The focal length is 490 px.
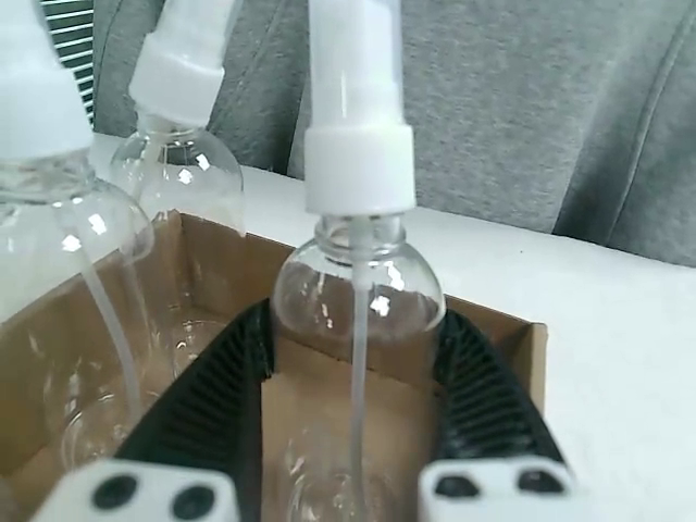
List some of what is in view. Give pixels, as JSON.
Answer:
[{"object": "bottle", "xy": [359, 283]}]

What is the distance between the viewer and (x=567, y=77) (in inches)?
13.14

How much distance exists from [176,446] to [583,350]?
24.3cm

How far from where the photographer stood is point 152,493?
69mm

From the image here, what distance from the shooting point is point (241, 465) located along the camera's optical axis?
3.24 inches

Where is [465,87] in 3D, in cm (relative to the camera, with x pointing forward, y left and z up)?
(35.6, -7.7, 12.6)

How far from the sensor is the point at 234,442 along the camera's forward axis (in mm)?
85

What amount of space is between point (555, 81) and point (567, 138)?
0.142ft

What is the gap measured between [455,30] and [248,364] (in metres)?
0.305

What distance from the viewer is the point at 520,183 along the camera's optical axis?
386 mm

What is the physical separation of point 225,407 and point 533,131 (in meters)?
0.332

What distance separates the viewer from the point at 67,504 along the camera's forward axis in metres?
0.067

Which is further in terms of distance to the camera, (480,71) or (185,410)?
(480,71)

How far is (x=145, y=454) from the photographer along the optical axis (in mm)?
78

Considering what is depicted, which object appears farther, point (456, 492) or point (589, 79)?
point (589, 79)

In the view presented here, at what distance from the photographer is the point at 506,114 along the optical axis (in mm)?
359

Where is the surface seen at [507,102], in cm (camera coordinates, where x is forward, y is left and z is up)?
(35.4, -10.7, 11.4)

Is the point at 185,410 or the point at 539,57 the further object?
the point at 539,57
